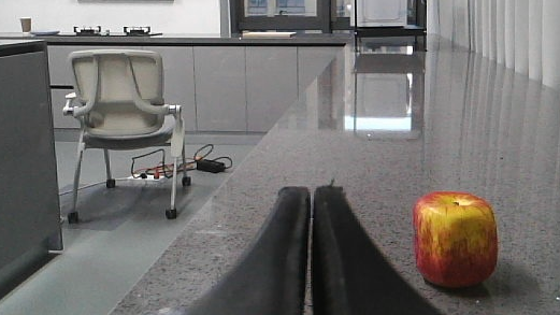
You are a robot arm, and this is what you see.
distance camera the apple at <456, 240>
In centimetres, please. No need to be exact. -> 39
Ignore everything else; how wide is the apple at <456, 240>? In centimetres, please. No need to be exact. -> 6
